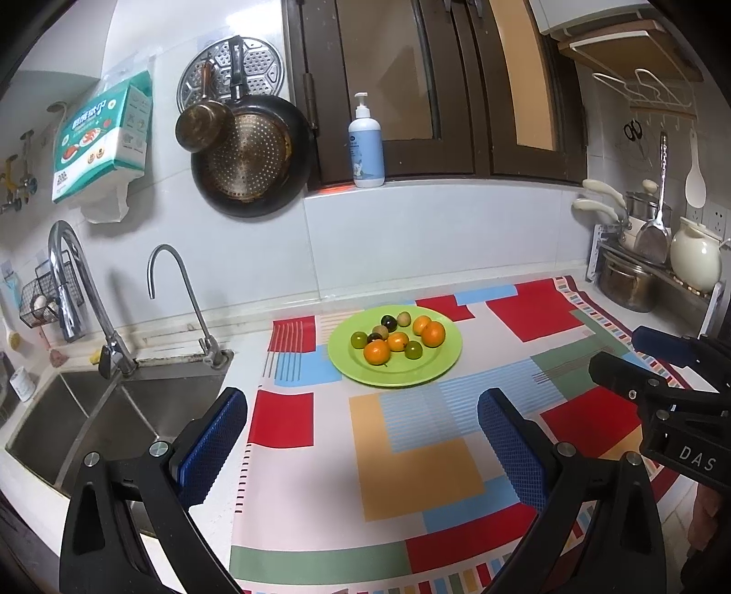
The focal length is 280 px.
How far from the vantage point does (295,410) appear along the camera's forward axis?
0.362m

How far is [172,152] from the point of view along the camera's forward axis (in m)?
0.379

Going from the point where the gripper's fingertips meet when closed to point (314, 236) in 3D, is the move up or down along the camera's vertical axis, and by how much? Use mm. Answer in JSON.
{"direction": "up", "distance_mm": 172}

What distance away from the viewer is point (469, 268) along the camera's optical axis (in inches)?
22.43

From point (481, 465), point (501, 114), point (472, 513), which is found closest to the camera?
point (472, 513)

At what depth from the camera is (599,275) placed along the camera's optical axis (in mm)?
555

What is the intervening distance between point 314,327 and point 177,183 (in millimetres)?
398

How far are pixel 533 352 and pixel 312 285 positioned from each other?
429 mm

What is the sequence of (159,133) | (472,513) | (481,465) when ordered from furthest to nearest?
(159,133)
(481,465)
(472,513)

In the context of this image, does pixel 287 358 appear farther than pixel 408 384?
Yes

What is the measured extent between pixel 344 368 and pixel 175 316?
16.87 inches

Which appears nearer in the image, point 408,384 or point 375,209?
point 408,384

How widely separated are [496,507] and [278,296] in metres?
0.513

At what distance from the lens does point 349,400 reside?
1.219ft

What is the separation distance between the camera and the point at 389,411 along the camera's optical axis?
34.6cm

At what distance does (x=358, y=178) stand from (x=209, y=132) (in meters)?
0.278

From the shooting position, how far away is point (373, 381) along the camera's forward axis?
0.378m

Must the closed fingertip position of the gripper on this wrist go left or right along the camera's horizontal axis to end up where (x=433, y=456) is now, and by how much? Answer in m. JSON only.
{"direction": "right", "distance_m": 0.081}

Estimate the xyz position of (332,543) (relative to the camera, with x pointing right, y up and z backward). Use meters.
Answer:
(-0.028, -0.222, -0.197)

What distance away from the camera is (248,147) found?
0.371 meters

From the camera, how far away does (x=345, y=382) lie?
0.406m

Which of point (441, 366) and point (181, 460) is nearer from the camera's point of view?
point (181, 460)

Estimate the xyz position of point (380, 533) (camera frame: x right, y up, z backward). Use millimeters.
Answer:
(18, -212, -204)

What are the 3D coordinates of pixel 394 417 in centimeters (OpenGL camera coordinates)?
(4.1, -13.7, -33.6)

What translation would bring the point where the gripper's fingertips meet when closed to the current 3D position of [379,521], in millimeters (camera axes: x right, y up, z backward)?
(17, -171, -86)

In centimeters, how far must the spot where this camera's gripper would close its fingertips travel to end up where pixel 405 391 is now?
26.4

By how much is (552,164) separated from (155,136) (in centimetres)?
90.6
